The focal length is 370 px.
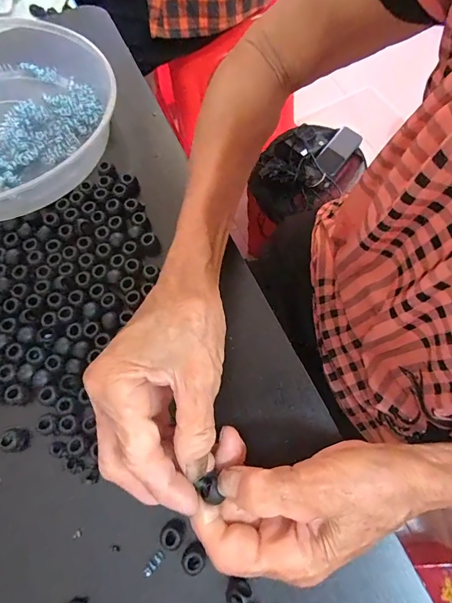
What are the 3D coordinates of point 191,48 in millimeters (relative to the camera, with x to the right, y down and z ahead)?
(-70, -535, 782)

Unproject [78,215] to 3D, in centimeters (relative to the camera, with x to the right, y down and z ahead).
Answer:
(-12.5, -7.3, 32.3)

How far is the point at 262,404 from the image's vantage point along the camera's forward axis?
286 millimetres

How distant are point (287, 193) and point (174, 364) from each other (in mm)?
660

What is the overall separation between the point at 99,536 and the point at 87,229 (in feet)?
0.83

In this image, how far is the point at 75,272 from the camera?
0.30 metres

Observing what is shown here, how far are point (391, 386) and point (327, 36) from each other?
0.944ft

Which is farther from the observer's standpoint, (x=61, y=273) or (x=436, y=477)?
(x=61, y=273)

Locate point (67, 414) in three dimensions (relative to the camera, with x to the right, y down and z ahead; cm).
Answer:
(-11.1, 8.0, 26.9)

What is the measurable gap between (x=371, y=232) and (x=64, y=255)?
24.7 centimetres

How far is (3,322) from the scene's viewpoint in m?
0.29

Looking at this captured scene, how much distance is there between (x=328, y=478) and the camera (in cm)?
18.5

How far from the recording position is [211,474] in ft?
0.69

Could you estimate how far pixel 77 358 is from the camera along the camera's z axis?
0.922 feet

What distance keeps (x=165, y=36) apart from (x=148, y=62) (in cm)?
6.2

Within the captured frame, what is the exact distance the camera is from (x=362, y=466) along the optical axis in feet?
0.62

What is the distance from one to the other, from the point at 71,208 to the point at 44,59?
18.6 cm

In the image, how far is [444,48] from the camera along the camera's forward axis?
22.1cm

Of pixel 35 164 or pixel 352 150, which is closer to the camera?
pixel 35 164

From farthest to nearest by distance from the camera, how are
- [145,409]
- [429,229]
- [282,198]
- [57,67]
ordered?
[282,198] > [57,67] > [429,229] > [145,409]

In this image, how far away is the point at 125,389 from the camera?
18.6cm

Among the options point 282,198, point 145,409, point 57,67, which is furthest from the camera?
point 282,198
